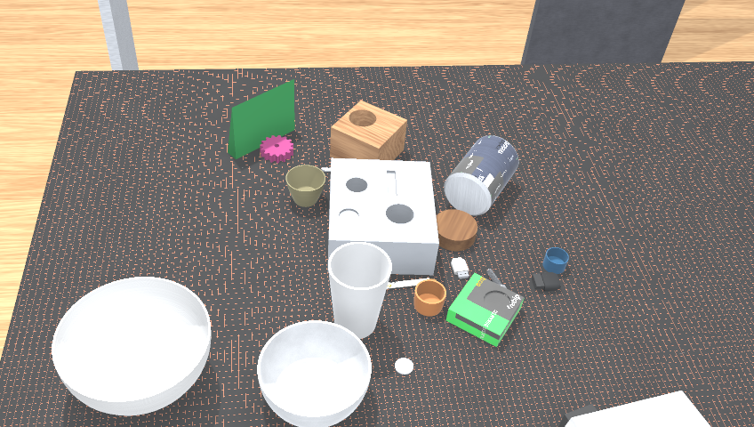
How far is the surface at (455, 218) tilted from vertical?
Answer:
90°
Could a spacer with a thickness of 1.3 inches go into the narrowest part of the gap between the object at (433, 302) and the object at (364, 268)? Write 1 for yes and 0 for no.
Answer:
1
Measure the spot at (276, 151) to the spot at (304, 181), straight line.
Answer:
3.2 inches
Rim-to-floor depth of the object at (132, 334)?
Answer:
3.1 inches
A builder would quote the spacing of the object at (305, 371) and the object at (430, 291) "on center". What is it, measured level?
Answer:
7.7 inches
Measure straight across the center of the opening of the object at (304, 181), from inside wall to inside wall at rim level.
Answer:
2.1 inches
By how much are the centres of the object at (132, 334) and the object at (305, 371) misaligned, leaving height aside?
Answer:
7.8 inches
